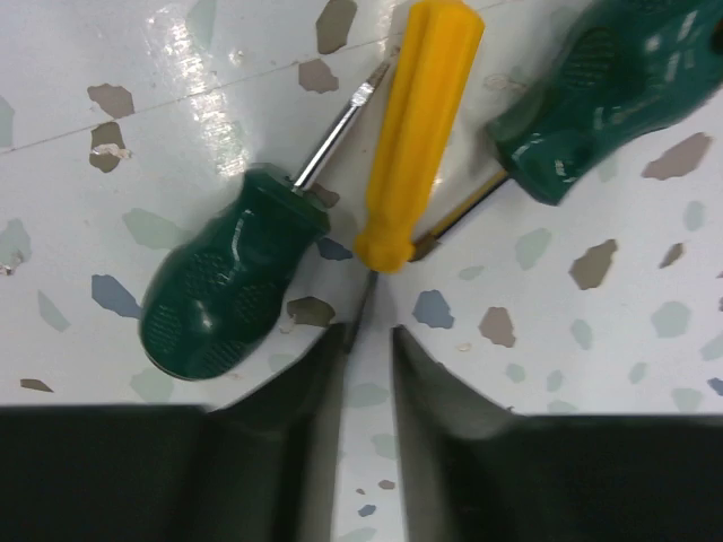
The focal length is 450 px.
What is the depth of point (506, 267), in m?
0.15
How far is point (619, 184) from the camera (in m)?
0.14
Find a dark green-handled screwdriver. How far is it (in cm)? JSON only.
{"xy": [215, 296], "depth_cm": 10.9}
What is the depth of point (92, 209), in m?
0.12
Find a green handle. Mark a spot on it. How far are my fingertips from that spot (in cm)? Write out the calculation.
Where the fingertips would meet: at (366, 331), depth ≈ 14.9 cm
Green handle: at (638, 62), depth ≈ 9.1 cm
Forward = object depth − fingertip depth = 9.1 − 14.9 = -5.8 cm
Right of the fingertips ≈ 5.7 cm
Down from the fingertips ≈ -6.2 cm
Straight-line distance = √(forward² + right² + down²) = √((-5.8)² + 5.7² + (-6.2)²) = 10.2 cm
